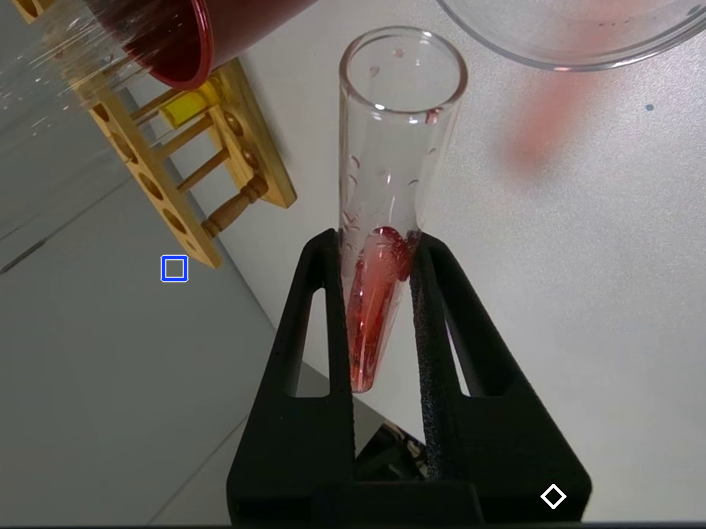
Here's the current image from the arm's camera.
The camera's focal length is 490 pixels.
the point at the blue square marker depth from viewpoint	59.1 cm
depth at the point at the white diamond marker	6.7 cm
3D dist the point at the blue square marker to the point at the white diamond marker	58.1 cm
